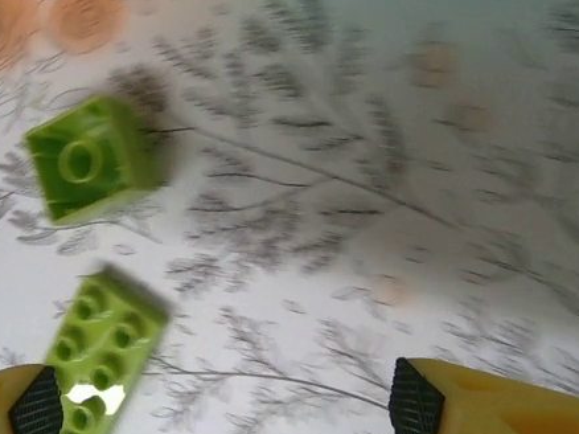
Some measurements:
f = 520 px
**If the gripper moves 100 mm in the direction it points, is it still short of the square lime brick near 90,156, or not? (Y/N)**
N

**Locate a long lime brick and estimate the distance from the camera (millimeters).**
99,369, 169 mm

